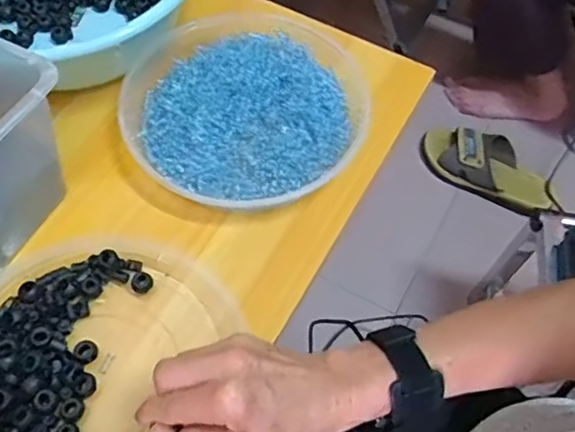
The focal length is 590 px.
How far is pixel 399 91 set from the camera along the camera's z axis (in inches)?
23.54

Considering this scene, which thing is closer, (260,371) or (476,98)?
(260,371)

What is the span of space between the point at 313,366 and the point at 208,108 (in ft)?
0.946

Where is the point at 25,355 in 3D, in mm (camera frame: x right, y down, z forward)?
(-195, 103, 432)

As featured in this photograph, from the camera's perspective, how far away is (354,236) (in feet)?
3.546

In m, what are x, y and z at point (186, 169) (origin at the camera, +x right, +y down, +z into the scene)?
(-0.091, -0.042, 0.532)

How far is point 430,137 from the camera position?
113.3cm

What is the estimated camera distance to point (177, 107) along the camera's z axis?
560 mm

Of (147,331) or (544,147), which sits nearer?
(147,331)

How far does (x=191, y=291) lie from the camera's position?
0.490 meters

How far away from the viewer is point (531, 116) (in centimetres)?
118.9

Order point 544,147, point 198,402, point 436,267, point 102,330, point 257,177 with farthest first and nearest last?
point 544,147
point 436,267
point 257,177
point 102,330
point 198,402

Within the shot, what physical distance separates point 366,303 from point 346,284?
47 mm

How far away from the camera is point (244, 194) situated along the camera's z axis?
528 mm

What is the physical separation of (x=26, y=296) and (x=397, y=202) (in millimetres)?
780

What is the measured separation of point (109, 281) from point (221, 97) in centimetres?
20.5

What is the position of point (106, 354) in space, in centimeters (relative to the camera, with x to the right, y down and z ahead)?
(-14.0, 10.8, 45.5)

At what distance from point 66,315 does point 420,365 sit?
0.275m

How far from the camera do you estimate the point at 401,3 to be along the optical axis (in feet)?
4.182

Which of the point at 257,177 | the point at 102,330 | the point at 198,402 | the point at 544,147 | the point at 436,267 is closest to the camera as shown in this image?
the point at 198,402

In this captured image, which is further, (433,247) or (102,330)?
(433,247)

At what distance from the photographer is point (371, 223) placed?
3.598ft

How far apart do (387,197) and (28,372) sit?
806mm
